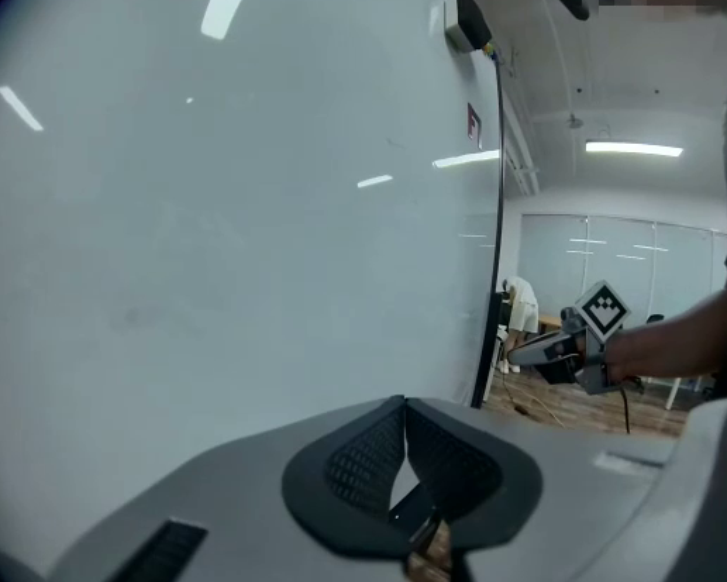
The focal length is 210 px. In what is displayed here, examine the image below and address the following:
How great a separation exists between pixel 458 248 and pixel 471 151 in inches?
5.47

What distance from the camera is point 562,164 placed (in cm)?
215.6

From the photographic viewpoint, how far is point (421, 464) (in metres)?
0.081

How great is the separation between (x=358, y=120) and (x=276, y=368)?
0.157 meters

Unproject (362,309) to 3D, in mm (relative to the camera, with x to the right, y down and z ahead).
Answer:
(-1, 13, 145)

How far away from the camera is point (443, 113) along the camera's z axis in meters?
0.177

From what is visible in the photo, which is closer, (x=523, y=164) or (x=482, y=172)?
(x=482, y=172)

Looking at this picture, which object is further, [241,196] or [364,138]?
[364,138]

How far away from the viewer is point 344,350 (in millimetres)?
139

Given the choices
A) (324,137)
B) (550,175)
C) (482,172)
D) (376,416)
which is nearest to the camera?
(376,416)

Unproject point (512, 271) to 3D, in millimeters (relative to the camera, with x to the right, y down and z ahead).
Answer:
(2490, -348, 3051)

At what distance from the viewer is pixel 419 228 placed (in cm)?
17.5

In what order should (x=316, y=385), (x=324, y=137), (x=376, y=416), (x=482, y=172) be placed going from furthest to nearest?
(x=482, y=172)
(x=316, y=385)
(x=324, y=137)
(x=376, y=416)

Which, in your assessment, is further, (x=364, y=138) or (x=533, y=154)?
(x=533, y=154)

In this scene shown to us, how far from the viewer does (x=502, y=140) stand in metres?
0.317

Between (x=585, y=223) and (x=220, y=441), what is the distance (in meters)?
4.153

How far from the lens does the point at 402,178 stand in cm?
15.2

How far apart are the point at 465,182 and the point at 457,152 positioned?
38mm

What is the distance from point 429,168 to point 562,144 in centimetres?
380.8

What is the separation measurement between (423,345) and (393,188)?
15.1 centimetres

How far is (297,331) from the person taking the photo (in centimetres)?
11.5

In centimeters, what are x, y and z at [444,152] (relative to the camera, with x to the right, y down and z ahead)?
(7.9, -14.4, 18.7)

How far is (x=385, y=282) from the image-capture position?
15.6 cm
